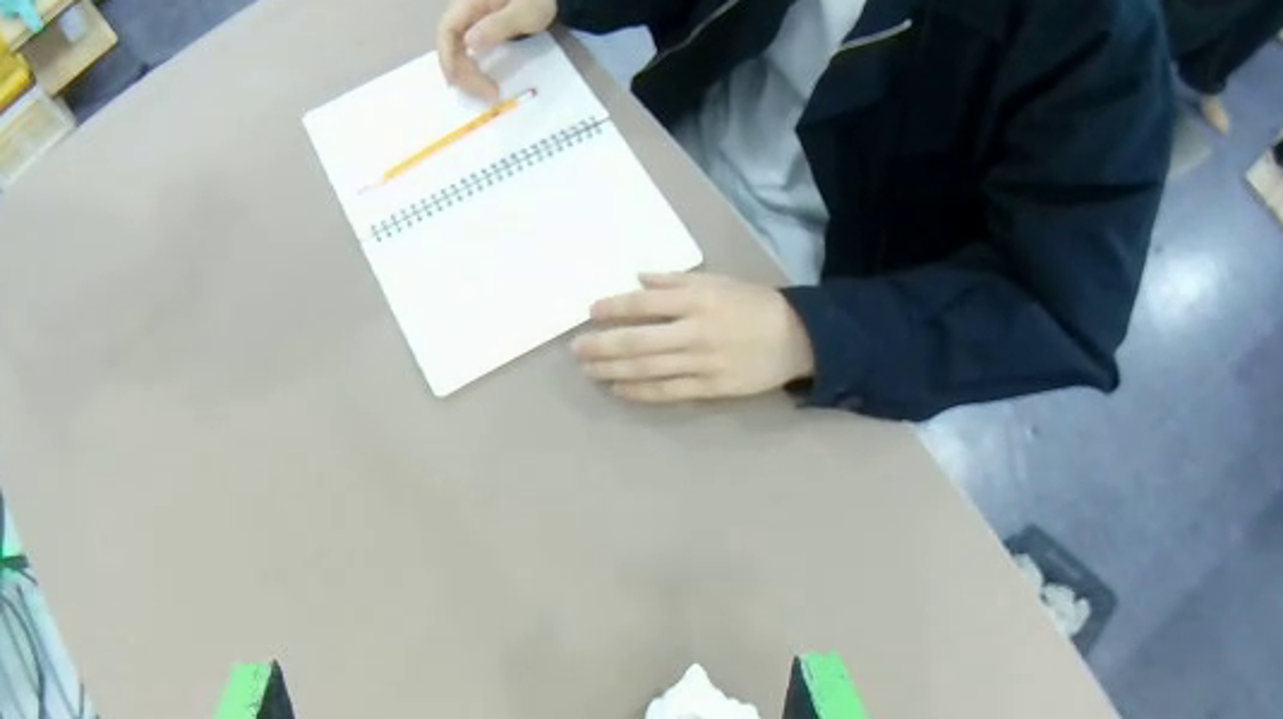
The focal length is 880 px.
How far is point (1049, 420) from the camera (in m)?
1.49
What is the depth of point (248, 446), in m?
0.59
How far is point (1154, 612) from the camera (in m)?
1.39
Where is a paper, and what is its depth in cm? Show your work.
Position in the image: (495, 243)
Edges: (371, 257), (616, 130)
Apparent size = √((616 - 371)² + (257 - 130)²) = 276 px
Real size ≈ 20.7 cm
Distance = focal length × real size / apparent size = 880 × 20.7 / 276 = 66.0 cm
